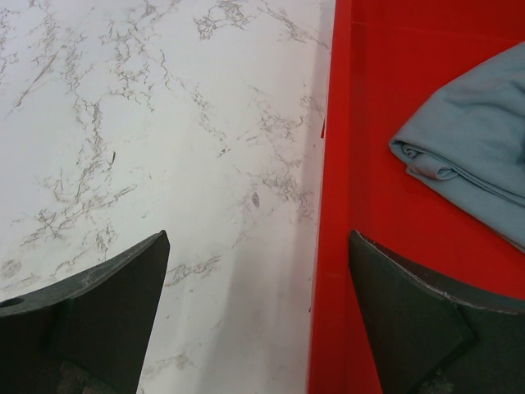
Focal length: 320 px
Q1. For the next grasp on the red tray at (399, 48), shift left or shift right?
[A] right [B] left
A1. [A] right

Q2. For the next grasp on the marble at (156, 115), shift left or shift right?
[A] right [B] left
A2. [B] left

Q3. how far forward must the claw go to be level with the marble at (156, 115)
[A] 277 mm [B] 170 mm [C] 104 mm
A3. [B] 170 mm

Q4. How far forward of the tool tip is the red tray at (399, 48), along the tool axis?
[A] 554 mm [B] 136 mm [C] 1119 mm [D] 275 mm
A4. [D] 275 mm

